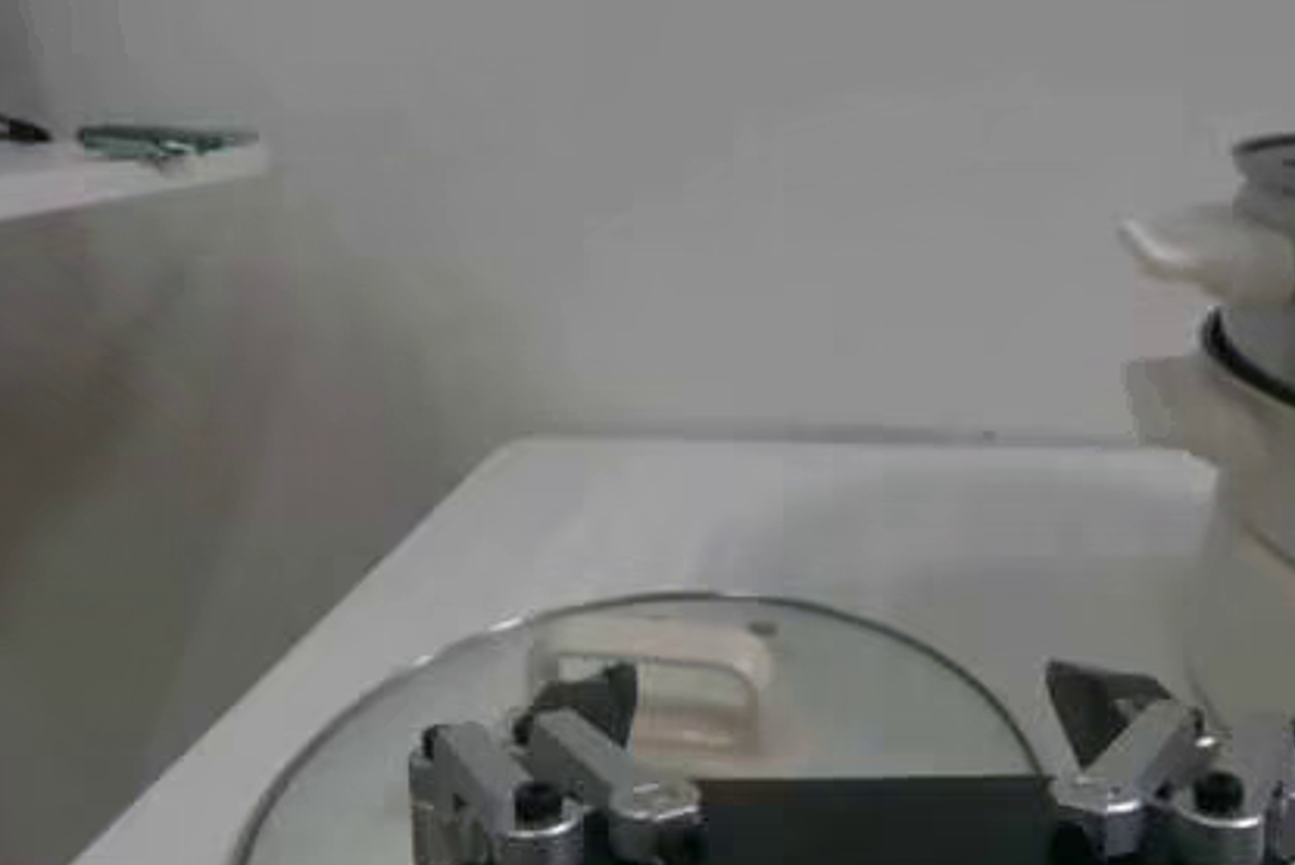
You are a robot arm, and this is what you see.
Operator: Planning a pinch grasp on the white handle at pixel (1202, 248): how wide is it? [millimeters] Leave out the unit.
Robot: 49
